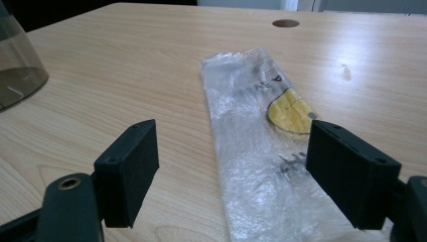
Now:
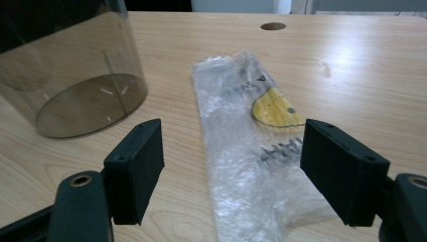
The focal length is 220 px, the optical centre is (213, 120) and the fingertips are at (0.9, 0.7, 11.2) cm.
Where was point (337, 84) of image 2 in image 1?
[360, 87]
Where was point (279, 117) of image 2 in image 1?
[299, 122]
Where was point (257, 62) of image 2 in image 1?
[271, 60]
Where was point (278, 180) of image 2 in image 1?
[303, 197]
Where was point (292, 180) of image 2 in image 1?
[319, 197]
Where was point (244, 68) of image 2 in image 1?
[257, 66]
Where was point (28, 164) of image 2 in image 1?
[21, 165]
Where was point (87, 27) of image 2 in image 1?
[90, 18]
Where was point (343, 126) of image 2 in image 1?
[370, 135]
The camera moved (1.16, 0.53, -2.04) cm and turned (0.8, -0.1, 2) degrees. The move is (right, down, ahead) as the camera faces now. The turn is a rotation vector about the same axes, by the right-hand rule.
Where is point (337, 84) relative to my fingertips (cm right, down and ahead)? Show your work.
In image 1: (360, 87)
Lens distortion: small
Without the rotation = (360, 87) rotated by (-0.8, 0.1, -2) degrees = (359, 85)
Disparity in x = 359 - 337 = 22 px
Pixels from centre = 359 - 213 = 146 px
Depth = (focal length · move right - pixels from centre · move ahead) / disparity = (220 · 1.16 - 146 · (-2.04)) / 22 = (255.2 - (-297.84)) / 22 = 553.04 / 22 = 25.1 cm
Right of the camera ≈ 14.4 cm
Down from the camera ≈ -4.2 cm
Offset = (right, down, depth) - fingertips = (14.4, -4.2, 25.1) - (0.9, 0.7, 11.2) = (13.5, -4.9, 13.9) cm
Would the fingertips close on that exact spot? no
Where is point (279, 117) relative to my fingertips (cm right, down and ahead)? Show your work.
In image 1: (299, 122)
Lens distortion: small
Without the rotation = (299, 122) rotated by (-0.8, 0.1, -2) degrees = (300, 122)
Disparity in x = 300 - 279 = 21 px
Pixels from centre = 300 - 213 = 87 px
Depth = (focal length · move right - pixels from centre · move ahead) / disparity = (220 · 1.16 - 87 · (-2.04)) / 21 = (255.2 - (-177.48)) / 21 = 432.68 / 21 = 20.6 cm
Right of the camera = (x - centre x) · depth / focal length = (279 - 213) · 20.6 / 220 = 6.2 cm
Down from the camera = (y - centre y) · depth / focal length = (117 - 120) · 20.6 / 220 = -0.3 cm
Offset = (right, down, depth) - fingertips = (6.2, -0.3, 20.6) - (0.9, 0.7, 11.2) = (5.3, -1.0, 9.4) cm
Would the fingertips close on that exact spot? no
